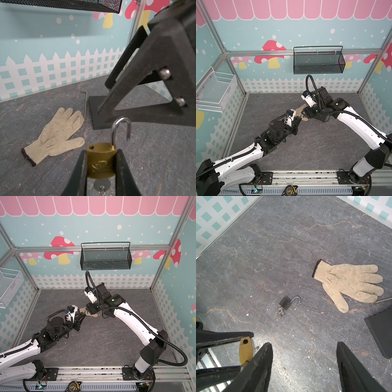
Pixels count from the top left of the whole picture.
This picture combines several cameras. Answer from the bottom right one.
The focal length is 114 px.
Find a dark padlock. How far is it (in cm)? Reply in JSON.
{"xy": [285, 303], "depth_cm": 37.2}
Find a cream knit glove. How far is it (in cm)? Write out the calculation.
Pixel: (350, 282)
Endpoints: (322, 285), (383, 291)
Span in pixels = √((383 - 322)² + (291 - 285)²) = 61 px
True span ≈ 18.6 cm
Depth = focal length · true span / span in pixels = 114 · 18.6 / 61 = 34.8 cm
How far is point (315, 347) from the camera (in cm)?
33.9
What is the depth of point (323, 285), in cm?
37.6
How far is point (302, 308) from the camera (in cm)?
37.2
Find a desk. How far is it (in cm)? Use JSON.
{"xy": [285, 241], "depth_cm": 44.8}
